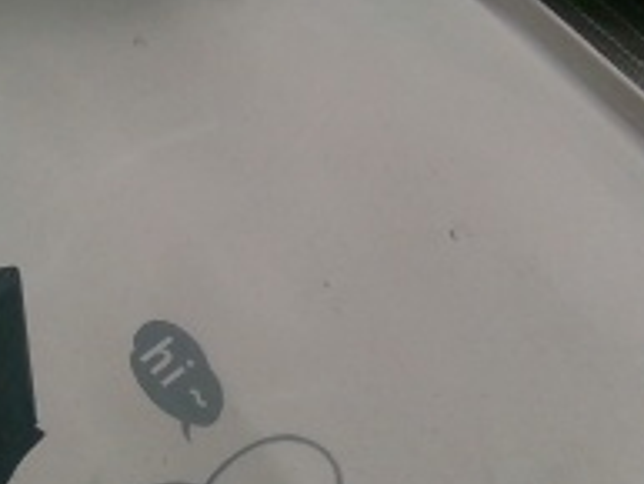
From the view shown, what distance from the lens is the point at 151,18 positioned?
9.91 inches

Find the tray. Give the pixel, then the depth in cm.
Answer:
(325,161), 22.9 cm

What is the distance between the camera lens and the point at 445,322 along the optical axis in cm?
20.5

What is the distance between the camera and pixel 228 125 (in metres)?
0.231

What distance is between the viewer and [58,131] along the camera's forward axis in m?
0.220

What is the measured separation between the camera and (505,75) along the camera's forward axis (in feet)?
0.857

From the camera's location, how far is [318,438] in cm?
18.1

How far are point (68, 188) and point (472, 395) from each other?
12.8cm

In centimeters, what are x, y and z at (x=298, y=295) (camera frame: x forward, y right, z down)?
(20.2, -0.7, 1.5)

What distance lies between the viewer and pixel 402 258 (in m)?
0.214

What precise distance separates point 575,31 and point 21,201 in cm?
19.7

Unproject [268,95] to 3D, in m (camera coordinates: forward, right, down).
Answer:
(0.241, -0.018, -0.048)

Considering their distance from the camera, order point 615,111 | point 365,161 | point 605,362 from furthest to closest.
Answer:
point 615,111, point 365,161, point 605,362

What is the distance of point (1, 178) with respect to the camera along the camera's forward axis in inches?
8.18

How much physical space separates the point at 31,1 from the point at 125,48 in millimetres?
40

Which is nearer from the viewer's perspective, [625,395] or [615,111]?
[625,395]

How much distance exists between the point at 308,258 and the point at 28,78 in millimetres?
110

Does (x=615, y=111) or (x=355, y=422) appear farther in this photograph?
(x=615, y=111)
